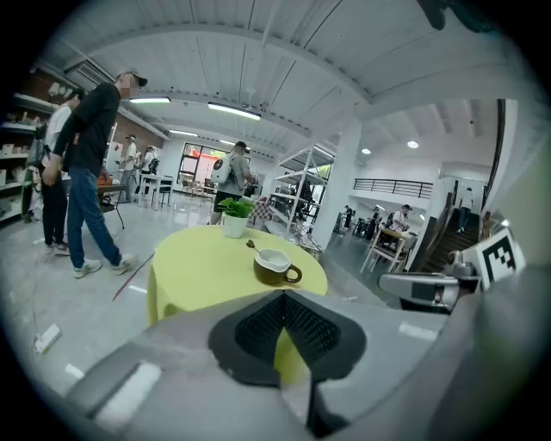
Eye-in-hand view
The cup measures 105 mm across.
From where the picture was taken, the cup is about 289 mm away.
